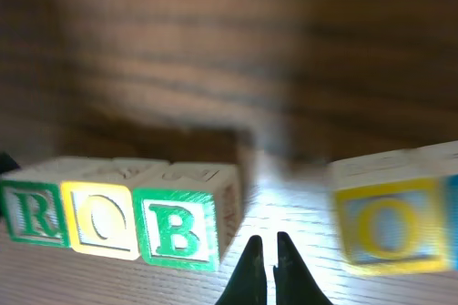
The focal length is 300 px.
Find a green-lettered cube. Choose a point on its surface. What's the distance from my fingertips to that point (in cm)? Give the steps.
Where the fingertips would meet: pixel (260, 260), depth ≈ 9.5 cm
Green-lettered cube: pixel (188, 210), depth ≈ 9.8 cm
Ahead = object depth - fingertip depth = 9.8 - 9.5 = 0.3 cm
Right of the fingertips ≈ -2.4 cm
Down from the fingertips ≈ -1.5 cm
Distance = √(ahead² + right² + down²) = √(0.3² + (-2.4)² + (-1.5)²) = 2.8 cm
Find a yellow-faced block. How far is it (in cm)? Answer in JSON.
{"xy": [98, 212], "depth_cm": 10.7}
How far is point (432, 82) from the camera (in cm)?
10.0
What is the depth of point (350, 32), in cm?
10.2
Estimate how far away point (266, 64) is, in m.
0.11
